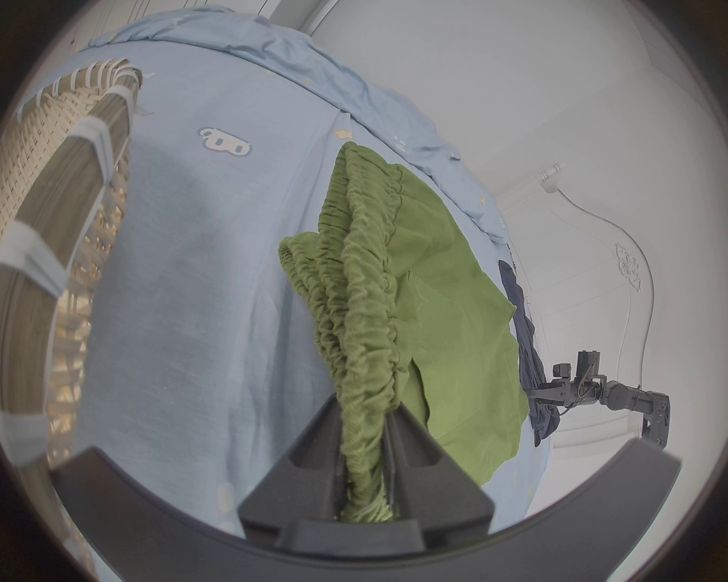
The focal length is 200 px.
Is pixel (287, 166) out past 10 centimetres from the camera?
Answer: yep
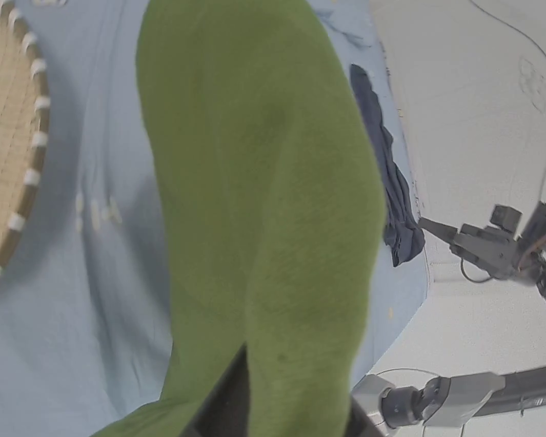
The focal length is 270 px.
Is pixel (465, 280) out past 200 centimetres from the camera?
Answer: nope
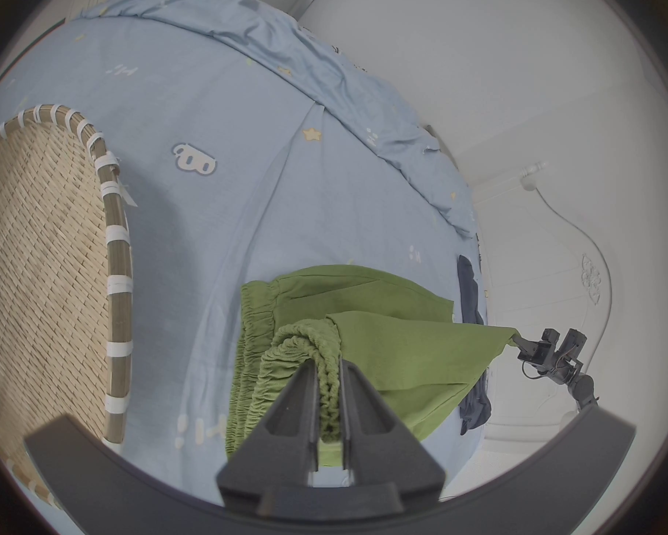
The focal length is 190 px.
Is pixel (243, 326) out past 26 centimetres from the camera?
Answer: nope
